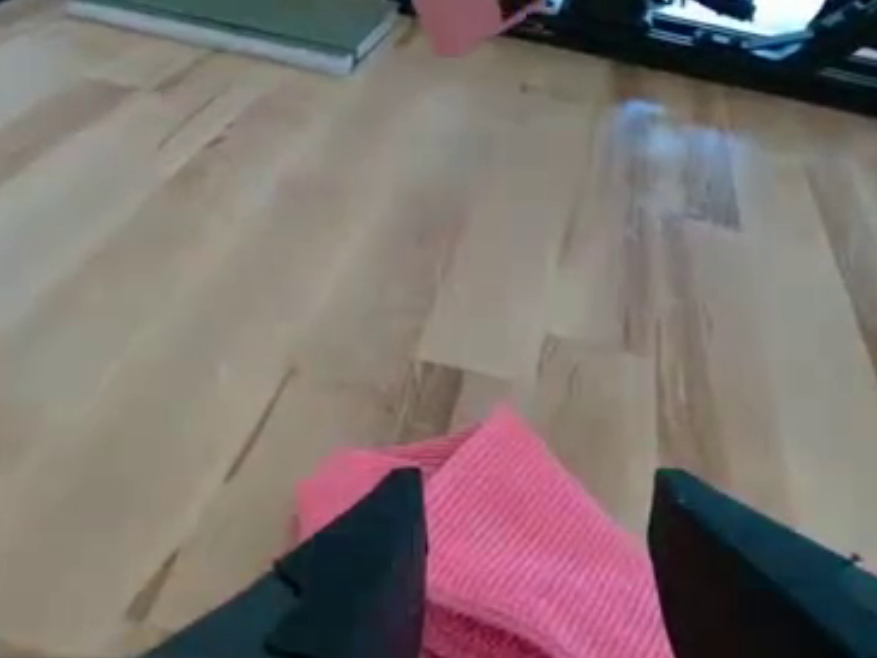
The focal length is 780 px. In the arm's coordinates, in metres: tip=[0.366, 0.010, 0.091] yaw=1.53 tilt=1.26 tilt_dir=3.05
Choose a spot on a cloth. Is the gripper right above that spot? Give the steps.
Cloth: at (527, 599)
Spot straight below the gripper: below the picture
Offset right in the picture ≈ 0.010 m
Offset up in the picture ≈ 0.029 m
Picture right, in the arm's axes = (cos(yaw), sin(yaw)) = (cos(1.53), sin(1.53)) = (0.041, 0.999)
Picture up, in the arm's axes = (-sin(yaw), cos(yaw)) = (-0.999, 0.041)
Move = offset right × picture right + offset up × picture up = 0.010 × (0.041, 0.999) + 0.029 × (-0.999, 0.041) = (-0.029, 0.011) m
New position = tip + move = (0.366, 0.010) + (-0.029, 0.011) = (0.337, 0.021) m
Distance to move = √((-0.029)² + 0.011²) = 0.031 m
Lined up (within 0.02 m)? 0.031 ≥ 0.02, so no
